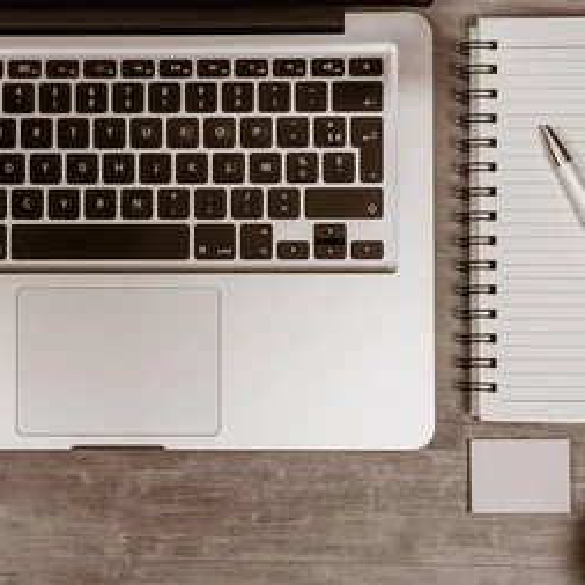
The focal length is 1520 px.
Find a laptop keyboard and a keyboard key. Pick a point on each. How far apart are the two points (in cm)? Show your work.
Laptop keyboard: pixel (121, 167), depth ~ 78.2 cm
Keyboard key: pixel (100, 241), depth ~ 78.2 cm
Gap in the image plane ~ 4.0 cm
Depth gap = 78.2 - 78.2 = 0.0 cm
Distance = sqrt(gap in the image plane**2 + depth gap**2) = sqrt(4.0**2 + 0.0**2) = 4.0 cm
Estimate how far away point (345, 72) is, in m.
0.782
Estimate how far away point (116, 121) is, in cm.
78.4
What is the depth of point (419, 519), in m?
0.801
